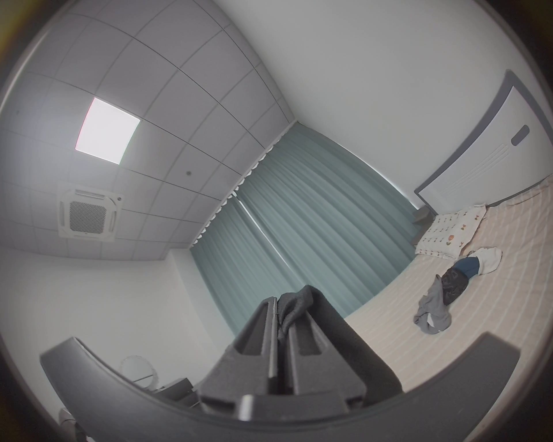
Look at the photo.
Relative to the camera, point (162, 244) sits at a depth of 238cm.
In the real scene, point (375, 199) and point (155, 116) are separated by 263cm, point to point.
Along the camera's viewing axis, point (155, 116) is 106cm out.
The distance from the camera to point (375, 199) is 162cm.
